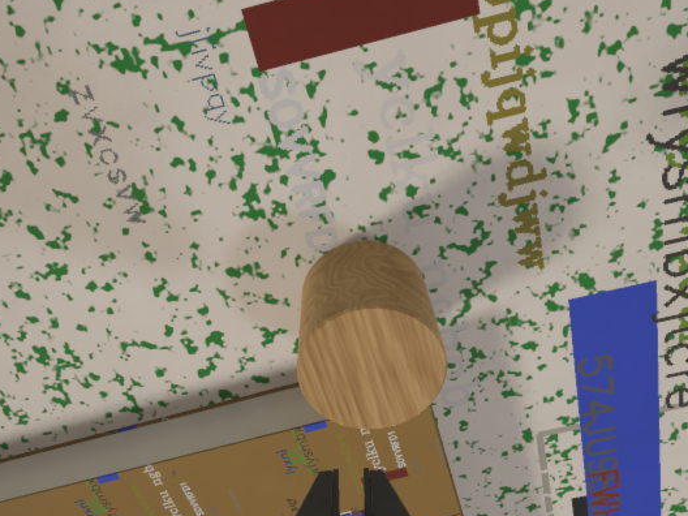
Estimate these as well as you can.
**how much do we shift the wrist sideways to center the fingers on the book at [185, 502]
(Unit: metres) Answer in JSON. Count right as positive.**
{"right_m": -0.066}

**how much do we shift the wrist sideways to center the fingers on the surface at [110, 119]
(Unit: metres) Answer in JSON. Count right as positive.**
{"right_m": -0.081}

**how much do we shift the wrist sideways to center the fingers on the cylinder at [369, 338]
(Unit: metres) Answer in JSON. Positive means right.**
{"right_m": 0.006}

**Find how much the book at [185, 502] is above or below the end effector axis, per the wrist camera. (Unit: metres) Answer in JSON. Use signs: + is down.**
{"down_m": 0.056}

**depth of the book at [185, 502]
(Unit: metres) Answer in JSON.**
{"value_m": 0.257}

**Up or down from the gripper's aim in the wrist cam: how far to the cylinder at [369, 338]? (Unit: metres) Answer in JSON. Positive means down.**
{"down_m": -0.027}

**Looking down the gripper's axis, how far ahead of the tips is the cylinder at [369, 338]? (Unit: metres) Answer in JSON.**
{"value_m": 0.042}

